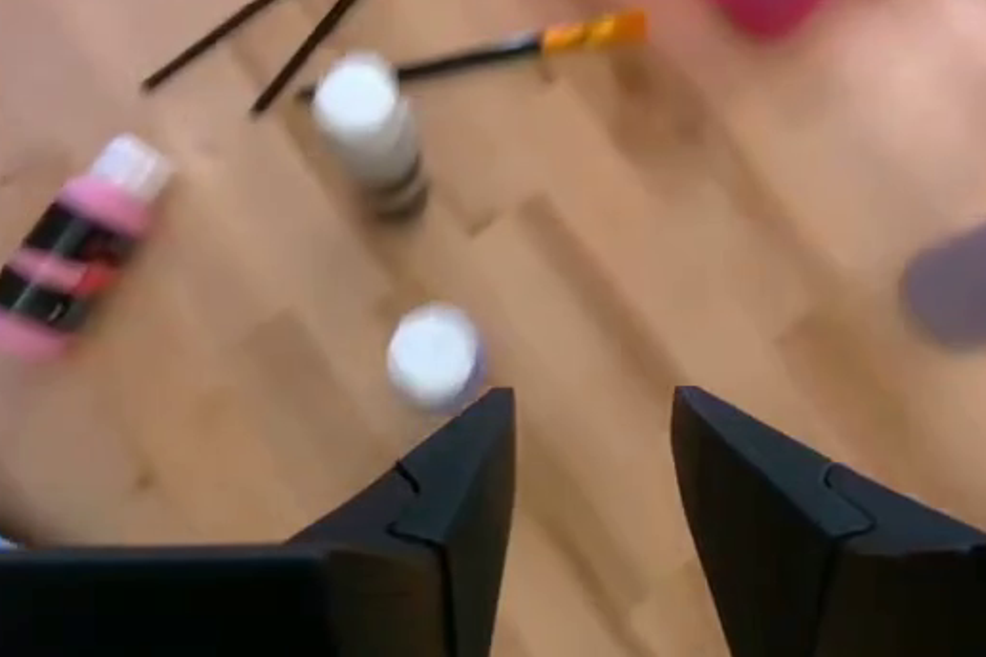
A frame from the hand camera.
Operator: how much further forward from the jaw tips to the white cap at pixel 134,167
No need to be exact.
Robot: Roughly 0.18 metres ahead of the tips.
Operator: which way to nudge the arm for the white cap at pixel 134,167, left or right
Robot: The white cap at pixel 134,167? left.
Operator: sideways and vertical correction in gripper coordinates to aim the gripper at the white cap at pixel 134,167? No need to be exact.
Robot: Go 0.19 metres left and 0.02 metres up.
